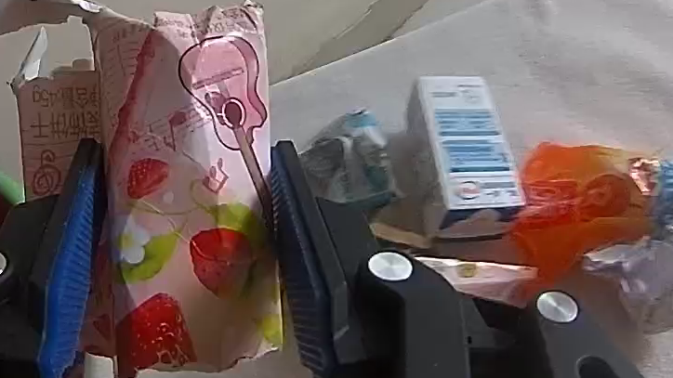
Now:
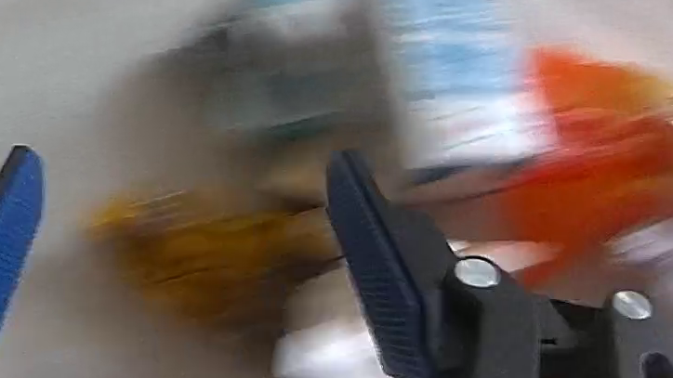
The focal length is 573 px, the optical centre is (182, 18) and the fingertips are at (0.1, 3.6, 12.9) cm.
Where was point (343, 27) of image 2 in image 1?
[398, 139]
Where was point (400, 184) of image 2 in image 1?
[429, 231]
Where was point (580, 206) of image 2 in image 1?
[556, 240]
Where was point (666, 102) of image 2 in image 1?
[624, 164]
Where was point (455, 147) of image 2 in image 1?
[461, 205]
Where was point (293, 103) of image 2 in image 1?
[359, 189]
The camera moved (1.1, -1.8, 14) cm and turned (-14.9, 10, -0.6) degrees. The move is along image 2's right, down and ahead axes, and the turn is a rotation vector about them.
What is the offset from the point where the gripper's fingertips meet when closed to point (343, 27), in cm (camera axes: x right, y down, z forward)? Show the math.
In image 1: (398, 139)
Lens distortion: too large to triangulate
Depth ≈ 23.2 cm
Right of the camera ≈ 6.7 cm
Down from the camera ≈ 0.4 cm
Offset = (right, down, depth) - fingertips = (6.7, 0.4, 23.2) - (0.1, 3.6, 12.9) = (6.6, -3.2, 10.3) cm
Between the fingers? no
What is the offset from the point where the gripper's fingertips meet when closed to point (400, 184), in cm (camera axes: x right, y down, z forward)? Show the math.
In image 1: (429, 231)
Lens distortion: too large to triangulate
Depth ≈ 18.8 cm
Right of the camera ≈ 7.8 cm
Down from the camera ≈ 5.9 cm
Offset = (right, down, depth) - fingertips = (7.8, 5.9, 18.8) - (0.1, 3.6, 12.9) = (7.7, 2.3, 5.9) cm
Between the fingers? no
